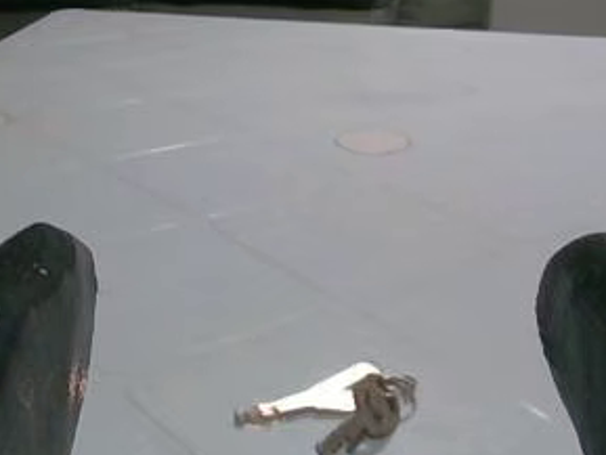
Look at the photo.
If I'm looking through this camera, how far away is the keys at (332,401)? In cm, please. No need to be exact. 31 cm.
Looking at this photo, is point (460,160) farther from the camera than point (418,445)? Yep.
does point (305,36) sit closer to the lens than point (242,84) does Nope.
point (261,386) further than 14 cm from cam Yep.
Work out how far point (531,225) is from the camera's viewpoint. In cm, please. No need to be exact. 46 cm.
